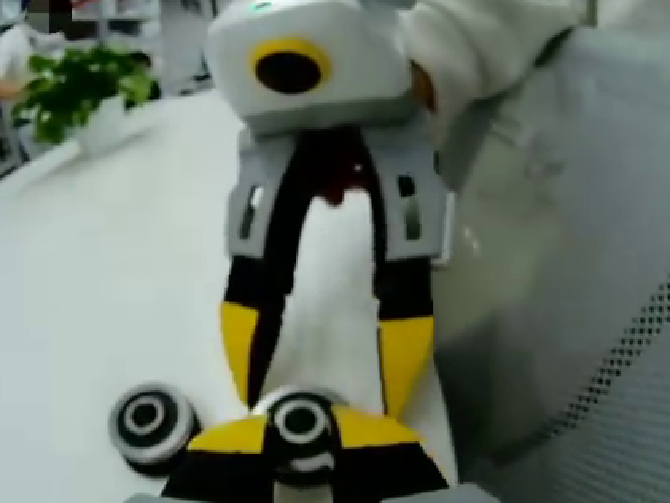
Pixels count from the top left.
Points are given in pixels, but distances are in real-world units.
the point at (121, 217) distance from the point at (483, 131) - 0.378 m
the point at (142, 166) distance from lens - 0.501 m
the point at (118, 327) compared to the point at (366, 134), nearer - the point at (366, 134)
the point at (38, 188)–the point at (118, 327) distance - 0.625 m
sensor-to-point at (121, 217) distance - 0.335 m
